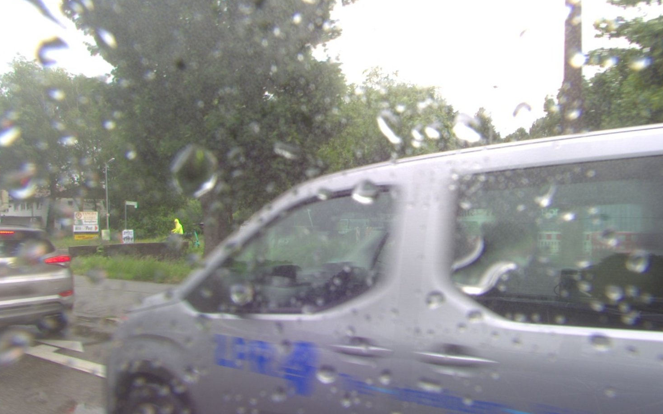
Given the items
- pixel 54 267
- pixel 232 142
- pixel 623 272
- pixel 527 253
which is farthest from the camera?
pixel 232 142

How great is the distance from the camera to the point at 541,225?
141cm

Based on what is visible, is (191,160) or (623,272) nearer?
(623,272)

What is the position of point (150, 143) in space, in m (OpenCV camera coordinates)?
(-4.56, -1.54, 11.61)

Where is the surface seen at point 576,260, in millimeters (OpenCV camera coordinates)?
(769, 162, 1333)

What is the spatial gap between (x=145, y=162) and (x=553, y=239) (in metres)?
12.3

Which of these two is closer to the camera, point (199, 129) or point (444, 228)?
point (444, 228)

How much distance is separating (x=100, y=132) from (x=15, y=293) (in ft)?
175

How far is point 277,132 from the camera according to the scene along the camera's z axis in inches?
414

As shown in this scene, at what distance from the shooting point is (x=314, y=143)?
10.9 metres

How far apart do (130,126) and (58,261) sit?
579 centimetres

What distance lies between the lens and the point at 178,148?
34.8ft

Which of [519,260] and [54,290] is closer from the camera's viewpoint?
[519,260]

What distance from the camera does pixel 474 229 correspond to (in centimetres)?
155

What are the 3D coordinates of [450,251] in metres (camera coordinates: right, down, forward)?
(0.43, 0.15, 1.59)

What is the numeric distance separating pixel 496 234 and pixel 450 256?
0.64ft

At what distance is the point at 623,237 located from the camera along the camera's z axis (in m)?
1.38

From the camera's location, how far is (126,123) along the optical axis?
11.1 m

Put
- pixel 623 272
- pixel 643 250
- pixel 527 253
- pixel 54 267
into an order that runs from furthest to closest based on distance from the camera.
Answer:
pixel 54 267, pixel 623 272, pixel 527 253, pixel 643 250

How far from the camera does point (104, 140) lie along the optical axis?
5337 cm

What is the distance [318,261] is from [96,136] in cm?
5420

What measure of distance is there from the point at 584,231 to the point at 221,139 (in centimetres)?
1028

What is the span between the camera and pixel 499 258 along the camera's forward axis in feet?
4.77
